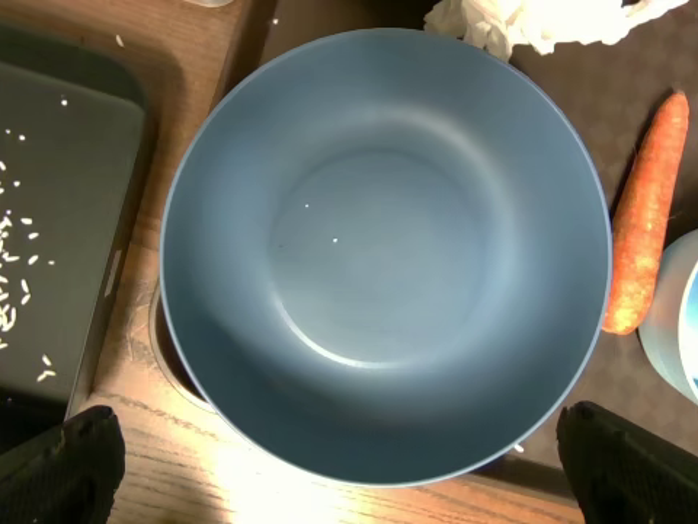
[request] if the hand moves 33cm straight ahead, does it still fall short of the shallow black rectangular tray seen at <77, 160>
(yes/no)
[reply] no
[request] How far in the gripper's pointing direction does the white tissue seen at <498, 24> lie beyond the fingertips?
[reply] 19.4cm
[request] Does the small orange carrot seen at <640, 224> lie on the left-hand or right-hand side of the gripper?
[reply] right
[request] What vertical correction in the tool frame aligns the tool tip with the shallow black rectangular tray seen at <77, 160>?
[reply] 1.4cm up
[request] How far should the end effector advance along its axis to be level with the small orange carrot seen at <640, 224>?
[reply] 15.8cm
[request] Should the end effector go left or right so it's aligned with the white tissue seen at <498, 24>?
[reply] right
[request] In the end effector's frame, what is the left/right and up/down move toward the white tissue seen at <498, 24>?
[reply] 8.1cm to the right, then 7.6cm up
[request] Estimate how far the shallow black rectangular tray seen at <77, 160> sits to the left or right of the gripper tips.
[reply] 13.2cm to the left
